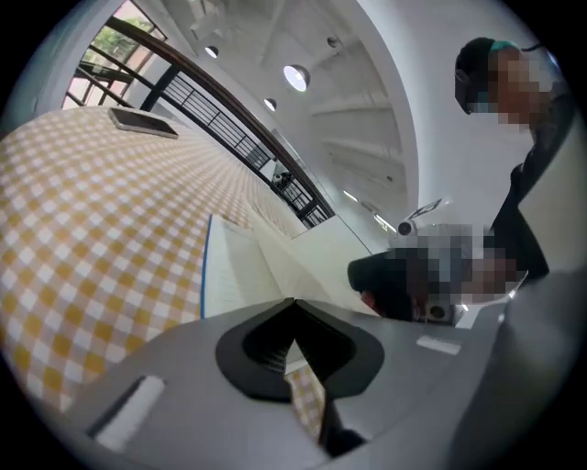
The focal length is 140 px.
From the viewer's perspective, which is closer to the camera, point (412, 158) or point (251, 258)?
point (251, 258)

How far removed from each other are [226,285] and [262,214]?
0.28 m

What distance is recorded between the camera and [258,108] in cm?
489.9

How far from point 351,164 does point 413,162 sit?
537.9 cm

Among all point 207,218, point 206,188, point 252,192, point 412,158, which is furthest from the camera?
point 412,158

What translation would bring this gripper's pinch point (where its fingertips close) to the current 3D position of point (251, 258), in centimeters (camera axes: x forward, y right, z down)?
(9.9, -7.3, -1.4)

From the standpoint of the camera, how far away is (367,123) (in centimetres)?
316.6

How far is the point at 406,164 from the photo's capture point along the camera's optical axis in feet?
4.56

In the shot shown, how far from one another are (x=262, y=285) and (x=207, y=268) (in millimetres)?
80

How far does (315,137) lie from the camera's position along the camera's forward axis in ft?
20.49

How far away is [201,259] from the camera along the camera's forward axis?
0.13 m

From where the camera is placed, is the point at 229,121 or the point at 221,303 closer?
the point at 221,303

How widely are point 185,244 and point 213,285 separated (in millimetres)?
55

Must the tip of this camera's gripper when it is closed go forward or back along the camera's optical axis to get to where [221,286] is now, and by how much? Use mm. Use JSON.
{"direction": "forward", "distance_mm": 21}

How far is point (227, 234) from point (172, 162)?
0.18 metres

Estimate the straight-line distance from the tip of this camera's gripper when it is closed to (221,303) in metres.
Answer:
0.08

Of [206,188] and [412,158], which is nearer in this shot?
[206,188]

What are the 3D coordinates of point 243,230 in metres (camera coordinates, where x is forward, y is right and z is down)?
(0.244, -0.091, -0.004)

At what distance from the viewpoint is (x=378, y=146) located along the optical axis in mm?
3559

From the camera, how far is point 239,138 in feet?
17.93

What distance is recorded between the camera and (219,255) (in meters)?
0.16

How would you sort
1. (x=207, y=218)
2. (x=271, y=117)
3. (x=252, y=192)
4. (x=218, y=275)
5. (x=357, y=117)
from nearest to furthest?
(x=218, y=275) → (x=207, y=218) → (x=252, y=192) → (x=357, y=117) → (x=271, y=117)

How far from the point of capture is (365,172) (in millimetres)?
5364

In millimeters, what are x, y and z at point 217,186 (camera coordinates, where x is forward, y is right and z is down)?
(278, -168, -103)

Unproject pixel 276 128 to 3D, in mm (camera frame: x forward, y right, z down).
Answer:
(5660, -795, -5027)

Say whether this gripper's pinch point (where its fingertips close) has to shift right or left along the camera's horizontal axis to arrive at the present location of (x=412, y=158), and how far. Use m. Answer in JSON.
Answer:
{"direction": "right", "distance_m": 1.415}

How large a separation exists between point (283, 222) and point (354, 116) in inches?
193.81
